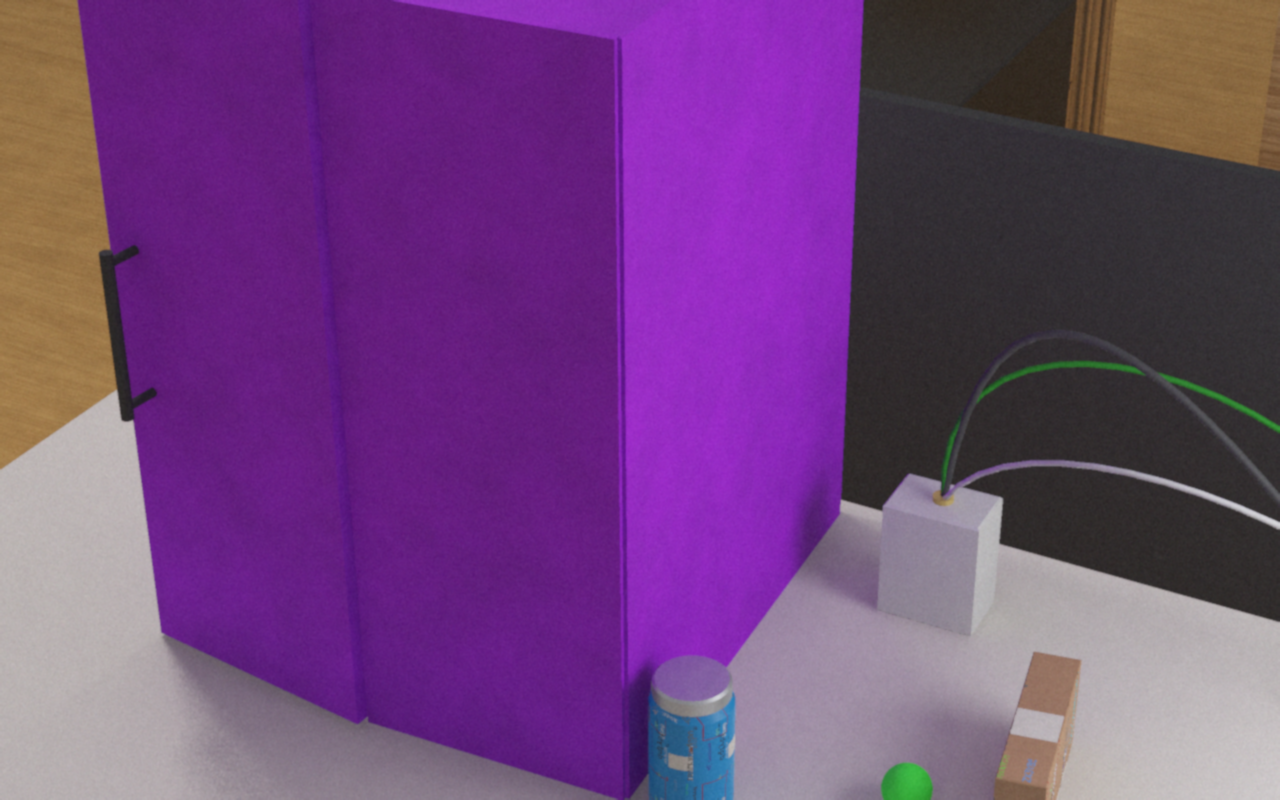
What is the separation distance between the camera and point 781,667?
1.997 meters

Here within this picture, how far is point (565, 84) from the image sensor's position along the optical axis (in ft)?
5.123

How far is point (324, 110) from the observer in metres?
1.660

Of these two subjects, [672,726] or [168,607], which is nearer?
[672,726]

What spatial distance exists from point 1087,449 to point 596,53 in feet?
3.260

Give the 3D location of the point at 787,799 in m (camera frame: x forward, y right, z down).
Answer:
(1.850, 0.115, 0.312)

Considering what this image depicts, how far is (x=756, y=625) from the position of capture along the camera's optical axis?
2.045 metres

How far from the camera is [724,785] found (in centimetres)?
181.3

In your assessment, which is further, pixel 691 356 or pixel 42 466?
pixel 42 466

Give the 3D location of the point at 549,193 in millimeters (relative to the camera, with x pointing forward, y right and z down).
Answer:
(1608, -61, -140)

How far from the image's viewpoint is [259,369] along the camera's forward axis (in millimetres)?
1808

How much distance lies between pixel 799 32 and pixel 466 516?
45.1 cm

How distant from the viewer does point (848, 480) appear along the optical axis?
99.67 inches

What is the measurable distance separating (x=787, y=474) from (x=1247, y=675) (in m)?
0.419

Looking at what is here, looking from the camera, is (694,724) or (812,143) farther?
(812,143)

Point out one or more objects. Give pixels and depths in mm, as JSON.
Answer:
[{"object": "box", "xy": [1040, 731], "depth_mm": 1790}]

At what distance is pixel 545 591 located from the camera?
1.782 meters

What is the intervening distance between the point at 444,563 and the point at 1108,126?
3095mm
